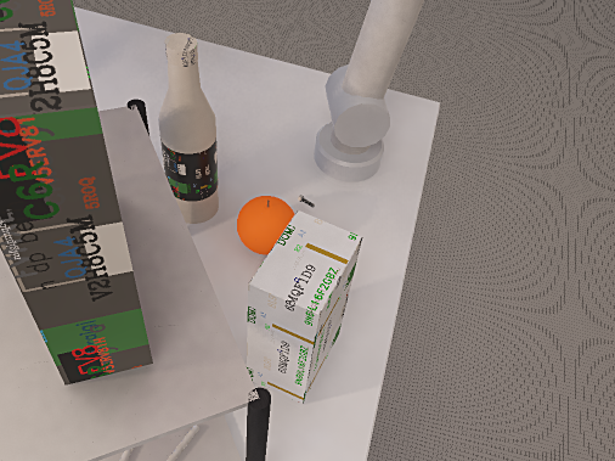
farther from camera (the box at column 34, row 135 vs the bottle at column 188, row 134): bottle
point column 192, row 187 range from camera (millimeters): 747
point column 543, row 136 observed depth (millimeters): 2260
